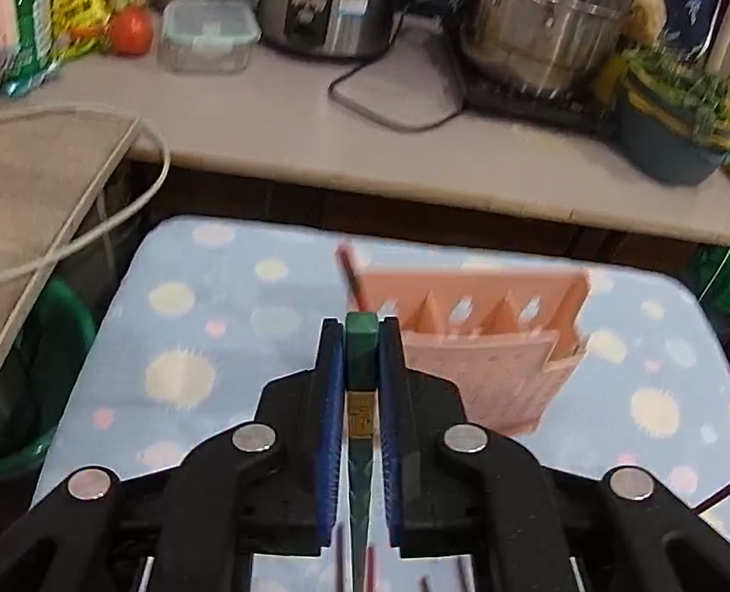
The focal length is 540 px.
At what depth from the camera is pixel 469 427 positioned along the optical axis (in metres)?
0.084

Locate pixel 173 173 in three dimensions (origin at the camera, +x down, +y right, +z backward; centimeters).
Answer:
(-16.2, -26.5, -69.6)

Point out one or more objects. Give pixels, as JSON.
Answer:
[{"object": "pink holder", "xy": [481, 326]}]

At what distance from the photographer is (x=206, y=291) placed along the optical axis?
0.518 meters

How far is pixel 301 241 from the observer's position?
591mm

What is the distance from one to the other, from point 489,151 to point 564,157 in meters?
0.133

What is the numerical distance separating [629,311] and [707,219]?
29.4cm

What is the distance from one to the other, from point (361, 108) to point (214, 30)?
0.838 feet

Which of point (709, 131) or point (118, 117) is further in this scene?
point (709, 131)

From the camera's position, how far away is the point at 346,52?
32.07 inches

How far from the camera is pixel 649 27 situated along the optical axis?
787 mm

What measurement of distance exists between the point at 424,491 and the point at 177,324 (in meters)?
0.446

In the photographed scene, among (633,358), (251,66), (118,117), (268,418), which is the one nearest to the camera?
(268,418)

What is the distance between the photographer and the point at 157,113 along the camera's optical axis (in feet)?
2.137

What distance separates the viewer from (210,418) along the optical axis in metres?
0.425

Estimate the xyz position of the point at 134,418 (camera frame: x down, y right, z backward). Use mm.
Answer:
(107, -186, -408)

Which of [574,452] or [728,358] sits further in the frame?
[728,358]

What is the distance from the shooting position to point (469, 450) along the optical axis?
0.257 feet
